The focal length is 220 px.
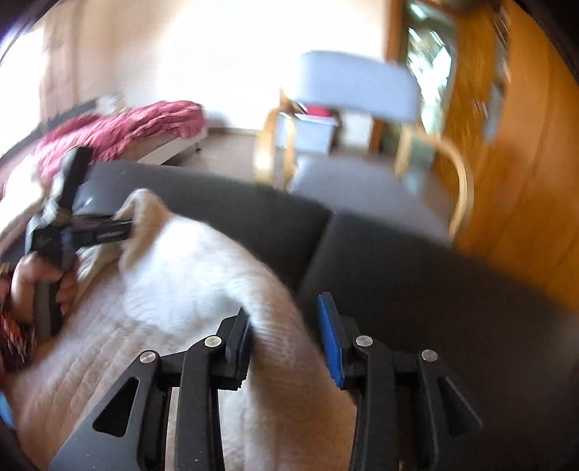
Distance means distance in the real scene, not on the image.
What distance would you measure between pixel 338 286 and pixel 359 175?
0.474 m

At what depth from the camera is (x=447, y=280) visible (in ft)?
0.747

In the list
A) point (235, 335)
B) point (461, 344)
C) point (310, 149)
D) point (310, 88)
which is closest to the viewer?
point (235, 335)

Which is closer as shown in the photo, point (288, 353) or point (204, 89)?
point (288, 353)

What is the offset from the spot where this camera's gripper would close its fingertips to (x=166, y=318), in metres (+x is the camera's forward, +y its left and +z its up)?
(0.032, 0.101, -0.029)

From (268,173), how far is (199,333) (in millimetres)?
286

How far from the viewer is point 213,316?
15.1 centimetres

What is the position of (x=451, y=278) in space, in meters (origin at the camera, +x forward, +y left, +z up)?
(0.230, -0.219, -0.049)

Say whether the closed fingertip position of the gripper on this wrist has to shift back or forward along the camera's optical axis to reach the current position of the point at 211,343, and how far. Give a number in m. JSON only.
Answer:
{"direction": "back", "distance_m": 0.054}

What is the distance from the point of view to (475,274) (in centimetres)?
23.5

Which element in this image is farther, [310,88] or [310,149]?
[310,149]

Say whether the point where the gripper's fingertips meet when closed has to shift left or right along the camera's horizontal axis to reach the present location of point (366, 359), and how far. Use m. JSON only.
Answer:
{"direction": "right", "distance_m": 0.028}

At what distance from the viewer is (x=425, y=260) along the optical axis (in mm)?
252

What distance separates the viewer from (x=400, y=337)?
177 millimetres

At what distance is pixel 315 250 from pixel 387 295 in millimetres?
99

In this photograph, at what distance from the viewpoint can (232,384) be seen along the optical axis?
6.5 cm

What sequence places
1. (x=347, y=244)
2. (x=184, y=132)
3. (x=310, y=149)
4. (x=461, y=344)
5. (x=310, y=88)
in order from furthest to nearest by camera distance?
(x=310, y=149) > (x=184, y=132) > (x=310, y=88) > (x=347, y=244) > (x=461, y=344)

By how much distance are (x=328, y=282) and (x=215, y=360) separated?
0.564 feet

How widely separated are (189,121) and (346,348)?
193.9 centimetres

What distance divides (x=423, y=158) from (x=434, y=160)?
25.4 cm

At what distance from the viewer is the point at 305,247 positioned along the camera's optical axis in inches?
10.40

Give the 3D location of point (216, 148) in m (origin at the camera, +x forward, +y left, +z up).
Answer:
(1.987, 0.678, 0.915)

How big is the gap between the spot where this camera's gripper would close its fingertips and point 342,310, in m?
0.095

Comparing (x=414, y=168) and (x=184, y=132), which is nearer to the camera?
(x=184, y=132)

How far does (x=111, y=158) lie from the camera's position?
2.951 ft

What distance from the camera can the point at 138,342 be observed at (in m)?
0.145

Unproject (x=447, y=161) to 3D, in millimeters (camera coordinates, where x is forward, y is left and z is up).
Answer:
(1725, -1671, 812)
